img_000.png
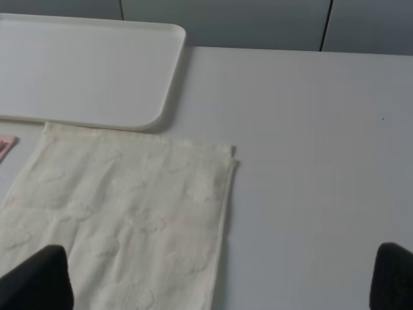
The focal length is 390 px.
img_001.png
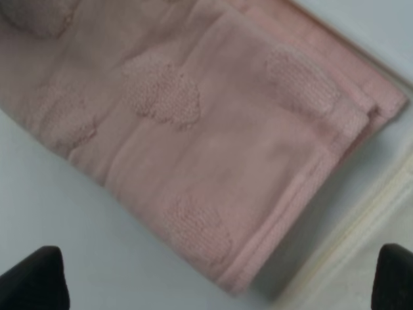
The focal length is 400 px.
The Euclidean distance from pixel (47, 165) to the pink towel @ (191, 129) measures 8.3 cm.
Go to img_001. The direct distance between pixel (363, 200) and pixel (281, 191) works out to 4.1 cm.
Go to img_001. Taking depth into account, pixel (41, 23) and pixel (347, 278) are 20.2 cm apart.
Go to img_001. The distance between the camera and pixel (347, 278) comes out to 19.8 cm.
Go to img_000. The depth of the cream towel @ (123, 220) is 41.6 cm.
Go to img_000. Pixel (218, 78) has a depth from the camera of 57.3 cm.
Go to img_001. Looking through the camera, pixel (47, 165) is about 22.0 cm away.
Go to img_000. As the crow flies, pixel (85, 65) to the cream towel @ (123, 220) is 28.5 cm.
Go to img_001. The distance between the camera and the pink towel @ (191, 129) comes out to 20.3 cm.
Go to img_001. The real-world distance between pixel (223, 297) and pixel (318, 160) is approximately 8.6 cm.
